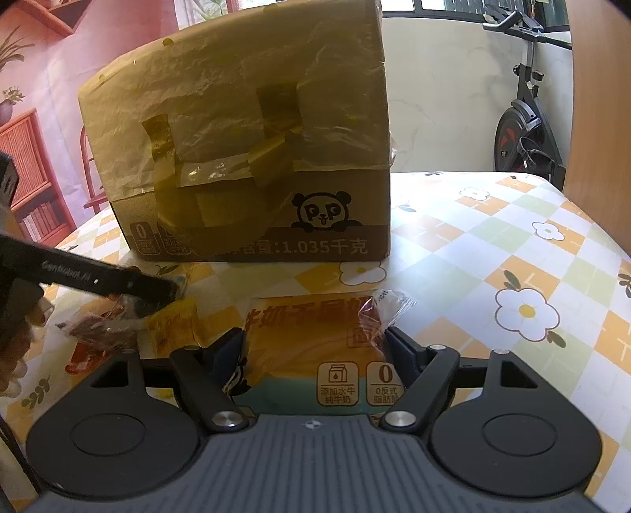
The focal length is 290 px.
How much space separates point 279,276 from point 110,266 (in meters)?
0.140

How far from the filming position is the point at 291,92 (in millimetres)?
176

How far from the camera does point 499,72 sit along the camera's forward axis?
1.073 meters

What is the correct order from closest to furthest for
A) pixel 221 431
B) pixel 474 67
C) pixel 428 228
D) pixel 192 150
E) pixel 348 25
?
pixel 221 431, pixel 348 25, pixel 192 150, pixel 428 228, pixel 474 67

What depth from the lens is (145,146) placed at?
217 millimetres

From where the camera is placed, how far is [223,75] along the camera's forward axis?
173mm

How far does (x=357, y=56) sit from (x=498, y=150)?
1449mm

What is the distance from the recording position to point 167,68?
17.2 centimetres

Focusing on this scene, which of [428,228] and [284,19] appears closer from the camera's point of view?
[284,19]

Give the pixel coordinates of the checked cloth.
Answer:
[512, 252]

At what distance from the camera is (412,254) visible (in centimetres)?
25.0

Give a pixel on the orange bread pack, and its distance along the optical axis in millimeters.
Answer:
(311,347), 114 millimeters

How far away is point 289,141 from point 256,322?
13.2 cm

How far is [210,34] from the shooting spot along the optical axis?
154mm

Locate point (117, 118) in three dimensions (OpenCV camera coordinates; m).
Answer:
(-0.182, -0.133, 0.203)

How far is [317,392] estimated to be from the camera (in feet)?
0.333

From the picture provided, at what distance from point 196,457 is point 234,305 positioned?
19.1 cm

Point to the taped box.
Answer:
(244,157)

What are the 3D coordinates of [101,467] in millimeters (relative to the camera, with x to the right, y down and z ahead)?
(-39, 38, 33)

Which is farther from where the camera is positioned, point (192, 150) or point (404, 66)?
point (404, 66)
